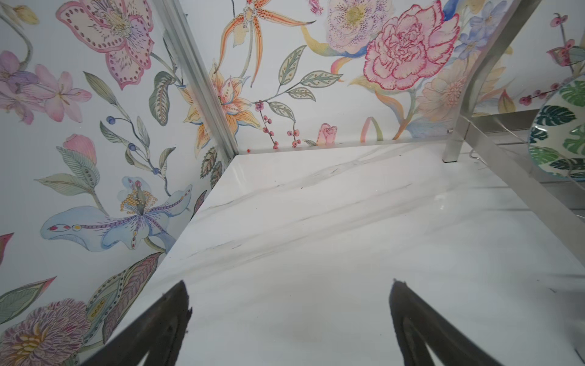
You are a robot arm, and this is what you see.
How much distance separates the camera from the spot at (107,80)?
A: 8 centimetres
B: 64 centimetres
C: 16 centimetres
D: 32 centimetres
D
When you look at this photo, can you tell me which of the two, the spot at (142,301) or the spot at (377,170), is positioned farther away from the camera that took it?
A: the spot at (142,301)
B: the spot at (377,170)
B
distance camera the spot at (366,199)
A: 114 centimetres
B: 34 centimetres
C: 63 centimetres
B
